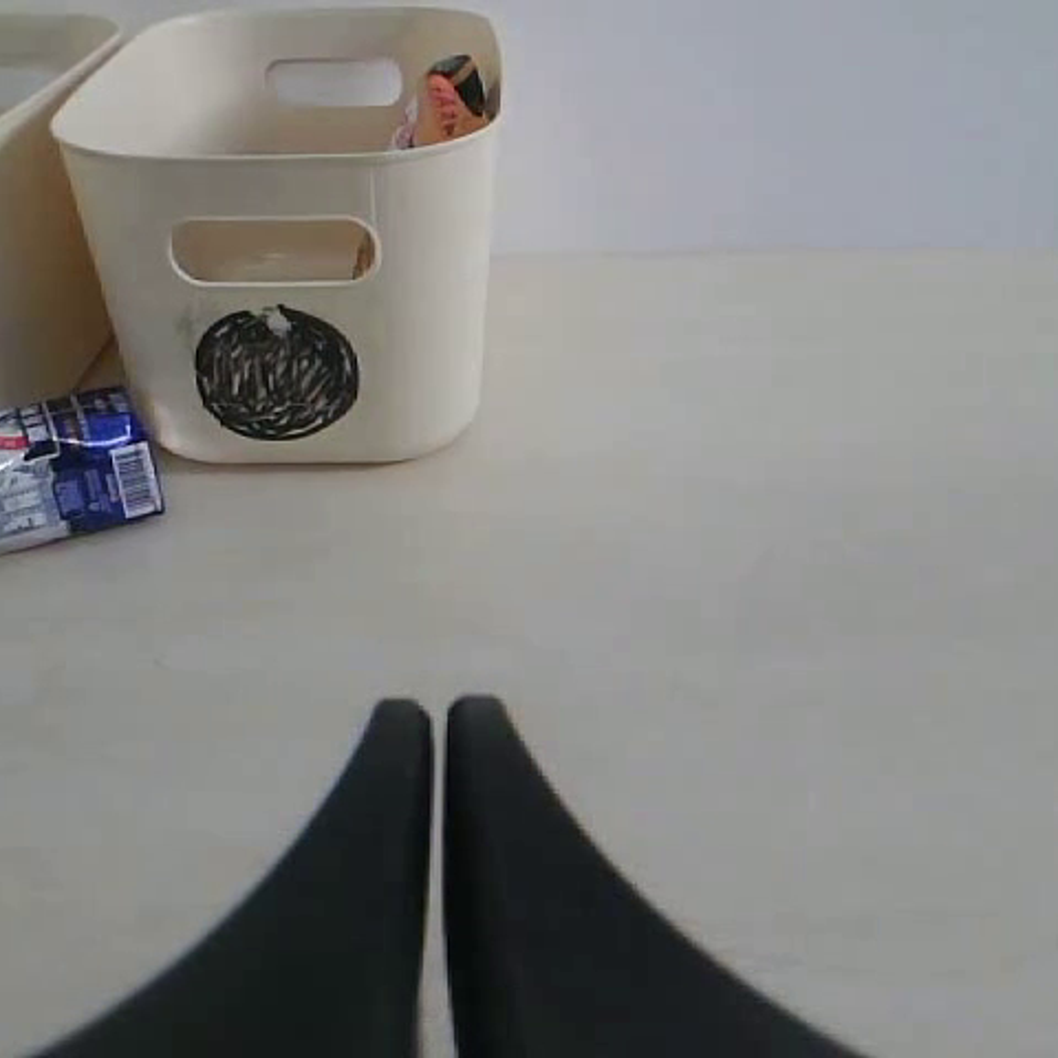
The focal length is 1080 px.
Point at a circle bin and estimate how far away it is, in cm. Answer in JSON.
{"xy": [435, 329], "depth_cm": 45.2}
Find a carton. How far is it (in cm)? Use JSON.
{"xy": [14, 479], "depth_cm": 42.0}
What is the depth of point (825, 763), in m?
0.343
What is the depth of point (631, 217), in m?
0.668
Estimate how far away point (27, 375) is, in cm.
48.8
